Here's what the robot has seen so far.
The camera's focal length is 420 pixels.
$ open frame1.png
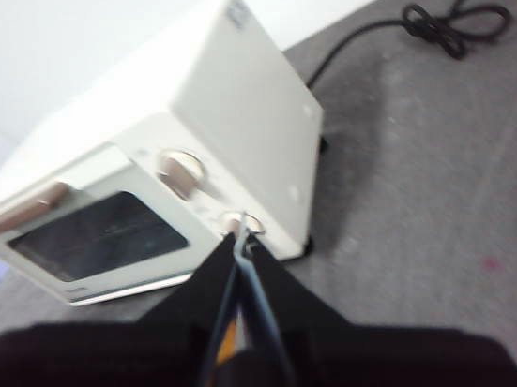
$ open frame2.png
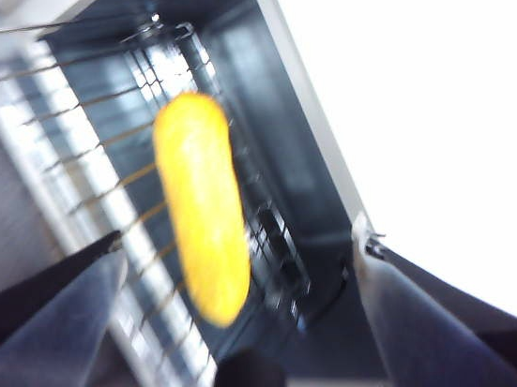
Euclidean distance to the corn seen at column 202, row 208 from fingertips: 10.4 cm
